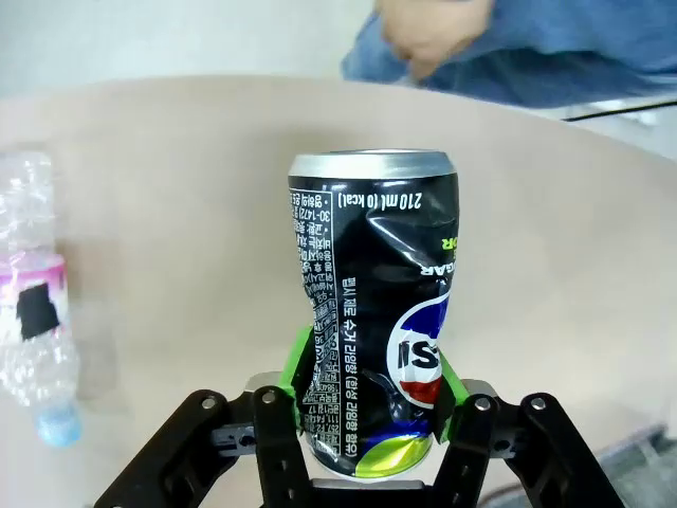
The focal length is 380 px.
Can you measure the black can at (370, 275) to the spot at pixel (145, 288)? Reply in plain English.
About 0.146 m.
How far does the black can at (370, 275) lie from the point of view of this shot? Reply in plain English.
Estimated at 0.102 m.
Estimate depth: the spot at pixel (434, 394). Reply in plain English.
Somewhere near 0.117 m.
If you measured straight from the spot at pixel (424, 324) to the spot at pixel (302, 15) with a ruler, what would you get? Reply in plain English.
They're about 0.971 m apart.
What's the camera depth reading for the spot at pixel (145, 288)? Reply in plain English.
Estimated at 0.192 m.
